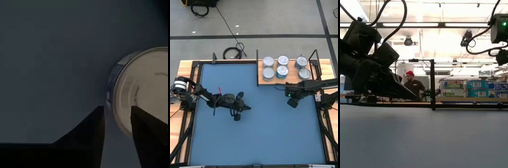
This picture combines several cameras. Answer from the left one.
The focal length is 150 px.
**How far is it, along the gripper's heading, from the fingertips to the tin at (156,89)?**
24 mm

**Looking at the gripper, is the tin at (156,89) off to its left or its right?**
right

